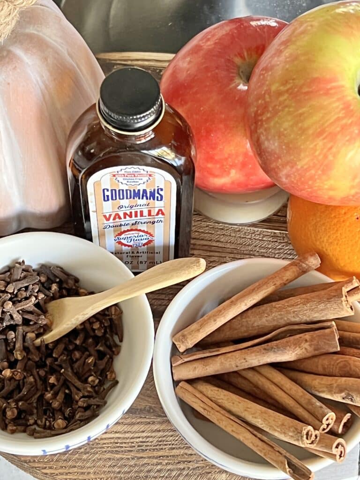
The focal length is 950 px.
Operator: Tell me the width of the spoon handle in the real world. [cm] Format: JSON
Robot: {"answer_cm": 0.8}
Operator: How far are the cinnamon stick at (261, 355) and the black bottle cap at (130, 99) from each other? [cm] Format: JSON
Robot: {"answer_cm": 11.9}
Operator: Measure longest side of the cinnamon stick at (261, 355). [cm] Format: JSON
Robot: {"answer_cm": 7.0}
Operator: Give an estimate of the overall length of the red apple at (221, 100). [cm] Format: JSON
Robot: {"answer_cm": 7.8}
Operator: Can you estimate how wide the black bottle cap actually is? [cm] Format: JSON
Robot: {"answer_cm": 2.6}
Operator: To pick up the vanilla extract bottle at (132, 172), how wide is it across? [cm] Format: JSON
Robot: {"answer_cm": 5.4}
